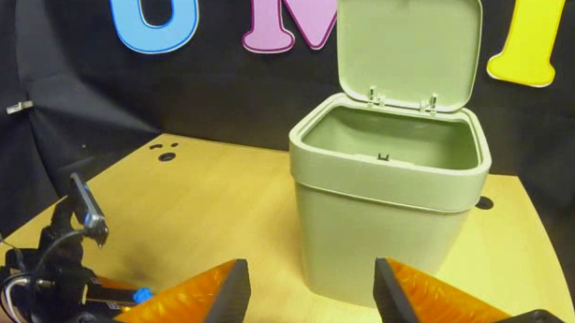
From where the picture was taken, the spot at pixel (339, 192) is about twenty-seven centimetres away.
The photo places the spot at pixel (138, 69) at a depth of seventy-three centimetres.
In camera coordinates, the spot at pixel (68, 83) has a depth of seventy-seven centimetres.
